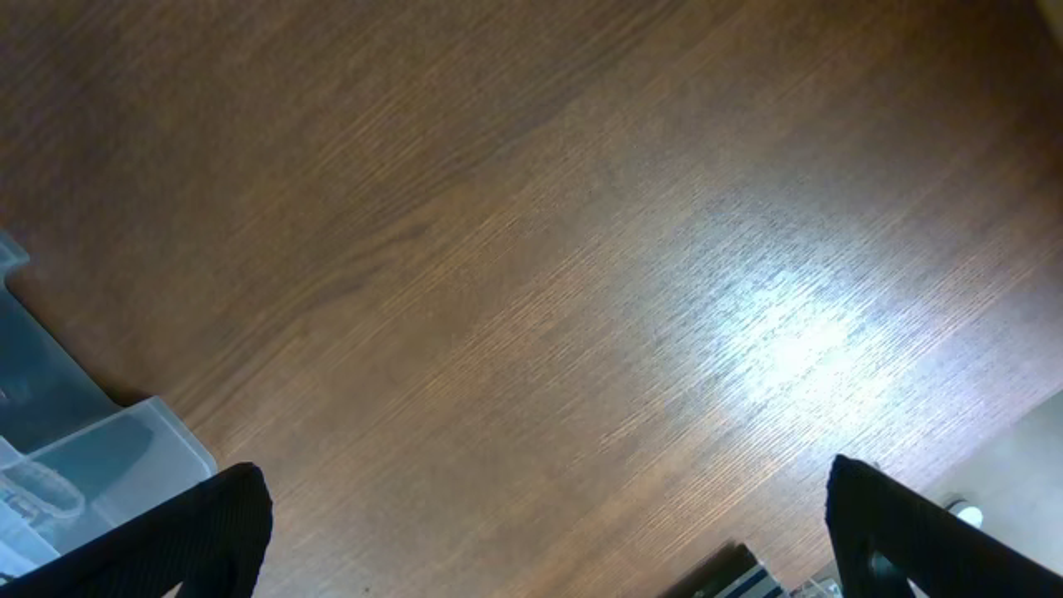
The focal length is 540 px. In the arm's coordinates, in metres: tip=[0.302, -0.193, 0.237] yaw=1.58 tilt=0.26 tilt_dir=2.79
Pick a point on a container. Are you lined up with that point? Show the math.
Container: at (92, 457)
Spot straight below the gripper: (491, 281)
Gap right in the picture ≈ -0.218 m
Gap up in the picture ≈ -0.086 m
Picture right, in the arm's axes = (cos(yaw), sin(yaw)) = (cos(1.58), sin(1.58)) = (-0.009, 1.000)
Picture up, in the arm's axes = (-sin(yaw), cos(yaw)) = (-1.000, -0.009)
Move = gap right × picture right + gap up × picture up = -0.218 × (-0.009, 1.000) + (-0.086) × (-1.000, -0.009) = (0.088, -0.217) m
Target = tip + move = (0.302, -0.193) + (0.088, -0.217) = (0.390, -0.410) m
Distance to move = √(0.088² + (-0.217)²) = 0.234 m
Lined up (within 0.02 m)? 0.234 ≥ 0.02, so no
